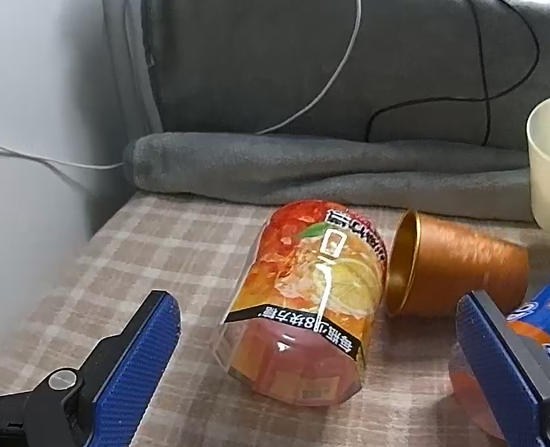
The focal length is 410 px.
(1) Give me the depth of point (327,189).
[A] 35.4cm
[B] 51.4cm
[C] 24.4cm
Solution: A
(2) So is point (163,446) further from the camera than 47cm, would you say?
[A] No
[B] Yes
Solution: A
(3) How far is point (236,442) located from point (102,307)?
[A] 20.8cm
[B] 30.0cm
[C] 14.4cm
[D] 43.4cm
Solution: C
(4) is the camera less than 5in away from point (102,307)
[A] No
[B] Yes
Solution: A
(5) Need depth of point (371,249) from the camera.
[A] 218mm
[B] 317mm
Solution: A
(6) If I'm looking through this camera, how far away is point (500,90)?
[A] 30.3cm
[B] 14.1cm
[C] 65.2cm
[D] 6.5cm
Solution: A
